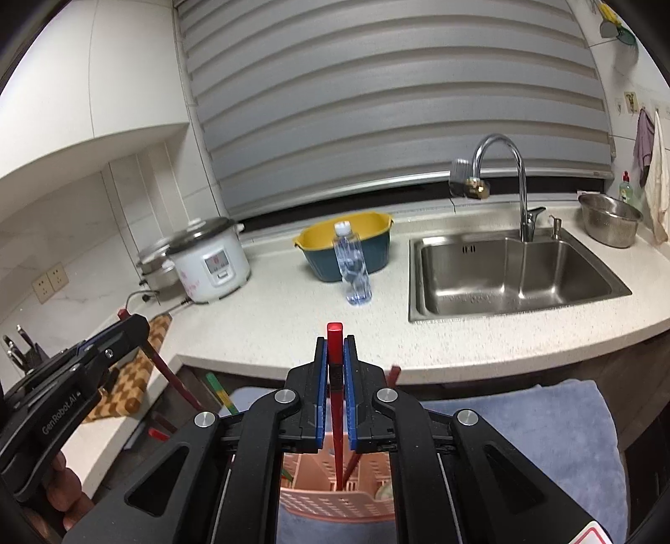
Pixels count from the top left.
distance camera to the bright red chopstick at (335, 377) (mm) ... 121
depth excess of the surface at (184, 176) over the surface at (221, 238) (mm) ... 236
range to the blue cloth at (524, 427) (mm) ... 255
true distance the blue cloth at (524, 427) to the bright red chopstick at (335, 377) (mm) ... 342
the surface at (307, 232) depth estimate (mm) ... 768
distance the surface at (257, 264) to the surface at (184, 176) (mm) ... 556
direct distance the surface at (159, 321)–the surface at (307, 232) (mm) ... 564
